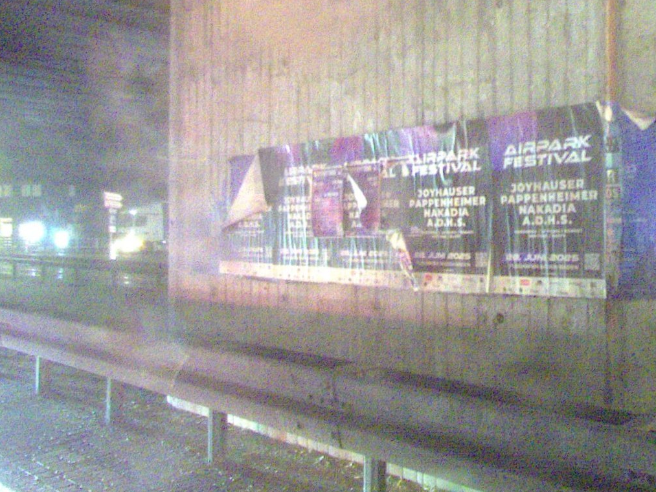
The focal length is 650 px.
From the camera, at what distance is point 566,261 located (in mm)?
2722

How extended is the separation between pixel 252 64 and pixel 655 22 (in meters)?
2.75

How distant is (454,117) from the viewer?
314 cm

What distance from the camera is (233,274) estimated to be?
183 inches

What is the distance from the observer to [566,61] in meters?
2.73

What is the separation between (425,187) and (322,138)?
34.2 inches

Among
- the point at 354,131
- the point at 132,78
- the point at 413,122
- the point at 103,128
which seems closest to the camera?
the point at 413,122

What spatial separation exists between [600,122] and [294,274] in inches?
85.4

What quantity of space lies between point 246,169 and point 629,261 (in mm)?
2750

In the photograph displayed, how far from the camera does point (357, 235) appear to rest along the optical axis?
3.77 metres

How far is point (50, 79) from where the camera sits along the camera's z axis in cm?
1595

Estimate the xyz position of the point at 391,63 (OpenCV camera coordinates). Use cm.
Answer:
(35, -98, 354)

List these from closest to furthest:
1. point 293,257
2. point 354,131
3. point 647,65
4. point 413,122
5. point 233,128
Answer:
point 647,65 → point 413,122 → point 354,131 → point 293,257 → point 233,128

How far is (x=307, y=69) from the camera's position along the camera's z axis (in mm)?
4079

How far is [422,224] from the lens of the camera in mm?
3376

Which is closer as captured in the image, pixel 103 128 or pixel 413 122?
pixel 413 122

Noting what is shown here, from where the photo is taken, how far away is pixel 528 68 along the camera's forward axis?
2.88 metres

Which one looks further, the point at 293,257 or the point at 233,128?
the point at 233,128

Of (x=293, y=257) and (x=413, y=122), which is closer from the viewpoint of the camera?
(x=413, y=122)

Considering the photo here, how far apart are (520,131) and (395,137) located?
765mm

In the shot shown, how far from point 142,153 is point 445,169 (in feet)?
9.07

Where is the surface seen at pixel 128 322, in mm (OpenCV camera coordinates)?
(-3089, 1159, 10935)

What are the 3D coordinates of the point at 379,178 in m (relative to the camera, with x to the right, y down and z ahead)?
(0.29, -0.37, 3.60)
